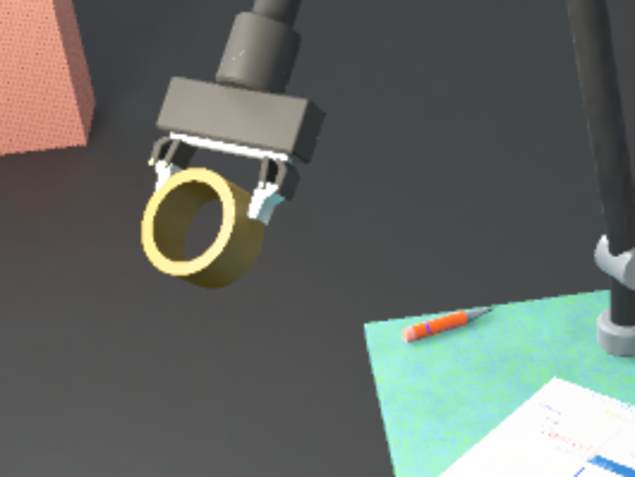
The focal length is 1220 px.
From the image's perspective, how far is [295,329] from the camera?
9.145 ft

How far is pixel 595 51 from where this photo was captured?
3.955 ft

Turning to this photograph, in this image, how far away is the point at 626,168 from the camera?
127.9cm

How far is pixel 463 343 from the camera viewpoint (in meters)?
1.45

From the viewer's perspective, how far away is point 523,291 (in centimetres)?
282.3

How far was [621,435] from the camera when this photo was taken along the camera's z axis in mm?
1193
